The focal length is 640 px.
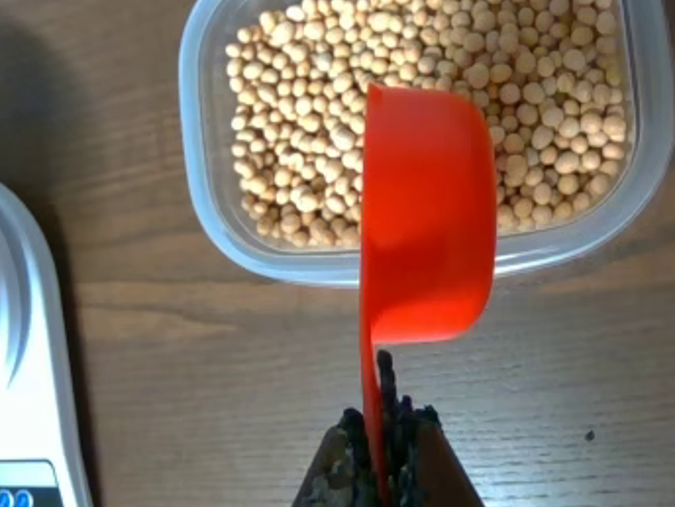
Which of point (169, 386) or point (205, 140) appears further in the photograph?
point (169, 386)

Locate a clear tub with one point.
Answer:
[636, 8]

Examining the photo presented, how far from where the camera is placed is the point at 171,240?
1.060 ft

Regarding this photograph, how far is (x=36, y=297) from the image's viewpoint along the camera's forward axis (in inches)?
13.04

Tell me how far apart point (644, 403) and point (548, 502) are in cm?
5.6

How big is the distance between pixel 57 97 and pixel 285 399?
0.671 ft

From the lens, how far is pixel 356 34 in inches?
9.00

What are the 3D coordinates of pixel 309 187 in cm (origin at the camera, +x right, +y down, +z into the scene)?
(-1.0, -2.4, 23.3)

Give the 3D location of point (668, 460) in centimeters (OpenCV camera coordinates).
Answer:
(12.6, 7.9, 23.8)

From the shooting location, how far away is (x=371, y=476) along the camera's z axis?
0.081 meters

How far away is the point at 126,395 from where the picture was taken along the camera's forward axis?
338mm

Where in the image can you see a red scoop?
(426, 203)

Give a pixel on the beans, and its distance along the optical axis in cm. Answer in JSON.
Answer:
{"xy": [312, 107], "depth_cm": 23.2}

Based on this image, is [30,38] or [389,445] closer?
[389,445]

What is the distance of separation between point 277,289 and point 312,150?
9.1cm

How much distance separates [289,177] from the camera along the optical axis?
235 millimetres

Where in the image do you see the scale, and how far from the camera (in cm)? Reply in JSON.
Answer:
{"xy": [0, 478], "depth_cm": 35.2}

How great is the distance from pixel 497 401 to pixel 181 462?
16.4 centimetres

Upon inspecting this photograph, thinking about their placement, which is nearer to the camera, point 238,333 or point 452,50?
point 452,50

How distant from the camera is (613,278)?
24.3cm

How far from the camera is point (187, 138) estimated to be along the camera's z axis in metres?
0.229
